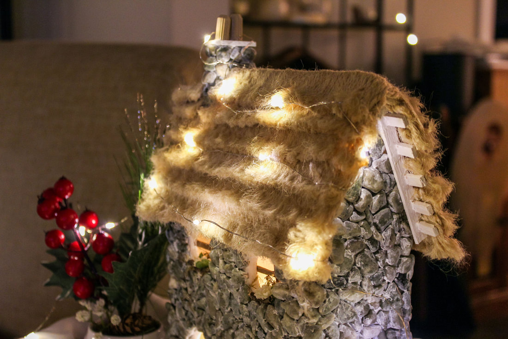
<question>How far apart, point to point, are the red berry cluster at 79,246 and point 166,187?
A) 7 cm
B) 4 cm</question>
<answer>A</answer>
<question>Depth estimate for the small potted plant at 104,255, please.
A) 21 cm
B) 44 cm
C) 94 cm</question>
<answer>B</answer>
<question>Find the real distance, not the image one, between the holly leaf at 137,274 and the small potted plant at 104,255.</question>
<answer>3 cm</answer>
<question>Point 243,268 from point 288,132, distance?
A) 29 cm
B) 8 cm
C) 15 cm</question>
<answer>B</answer>
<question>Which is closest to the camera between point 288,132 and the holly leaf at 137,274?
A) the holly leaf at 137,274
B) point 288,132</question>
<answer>B</answer>
